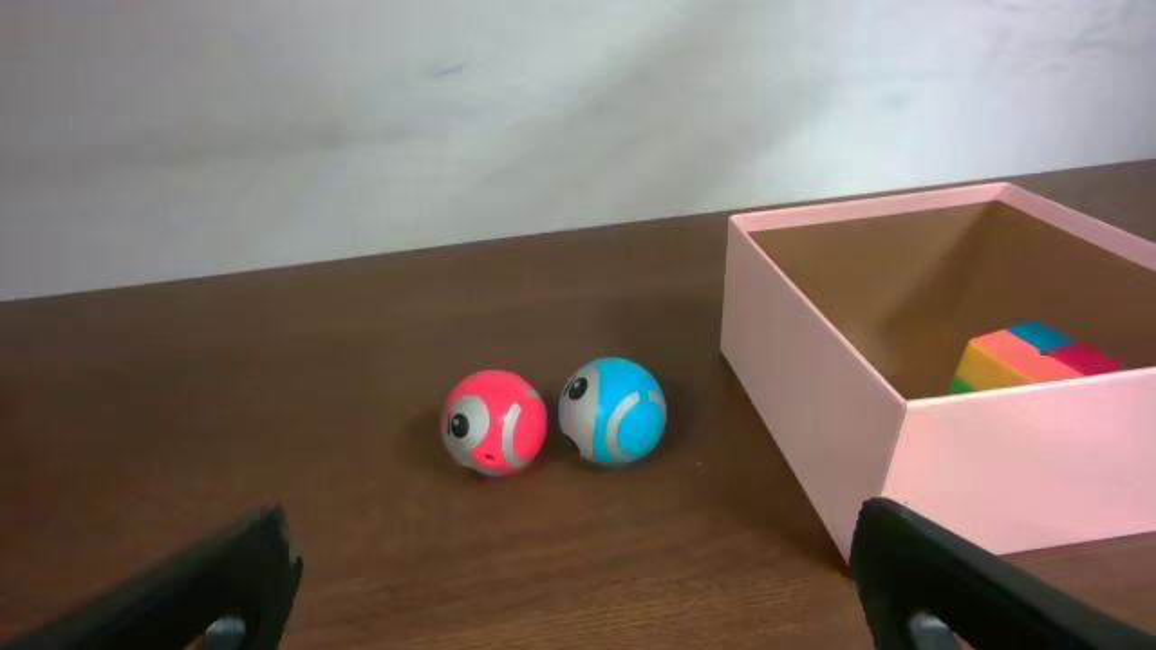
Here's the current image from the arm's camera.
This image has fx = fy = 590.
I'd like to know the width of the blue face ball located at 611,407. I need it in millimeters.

approx. 56 mm

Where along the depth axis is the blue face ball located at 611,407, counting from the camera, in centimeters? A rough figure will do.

approx. 30 cm

